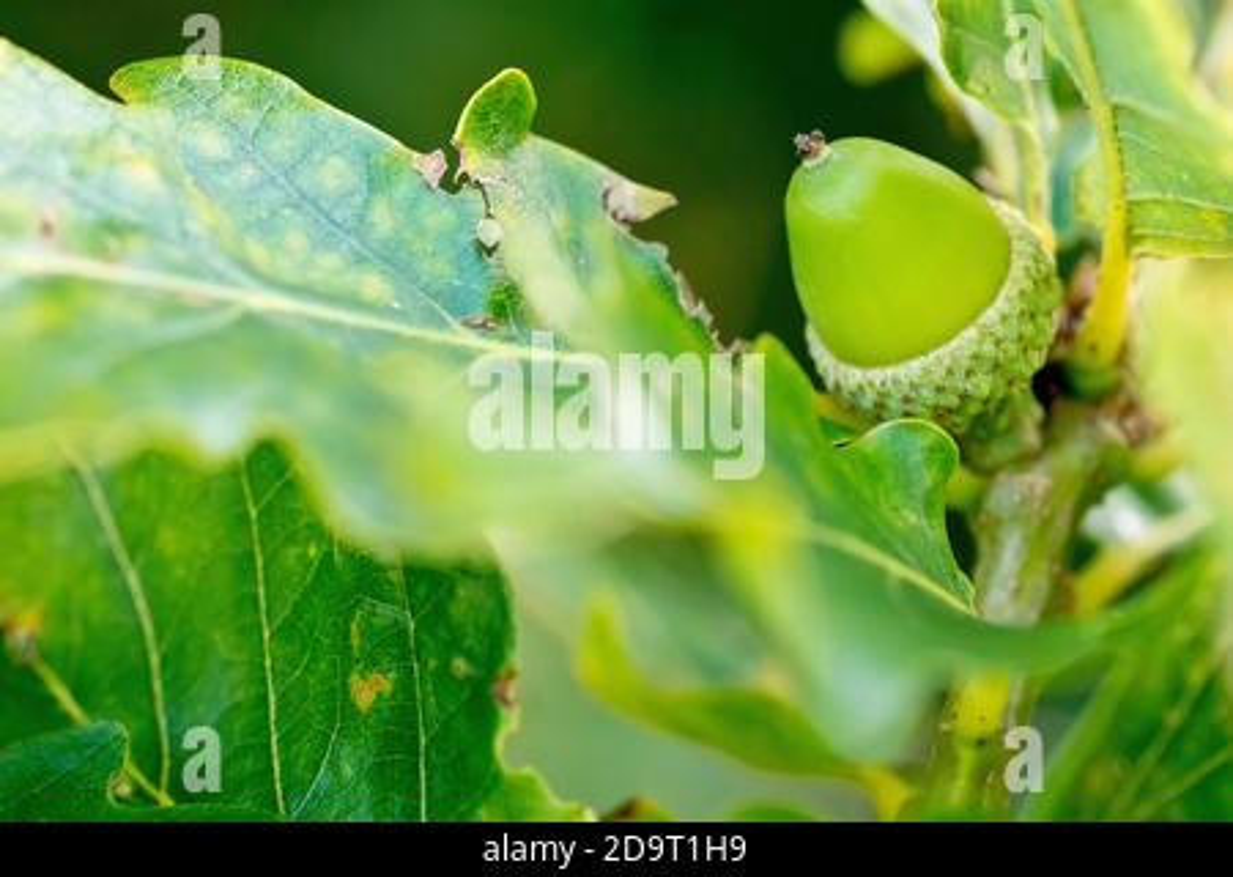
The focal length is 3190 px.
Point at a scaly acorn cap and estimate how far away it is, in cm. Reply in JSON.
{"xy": [968, 352], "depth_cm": 19.6}
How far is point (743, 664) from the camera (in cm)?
14.9
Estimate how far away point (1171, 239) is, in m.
0.188
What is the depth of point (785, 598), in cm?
14.1
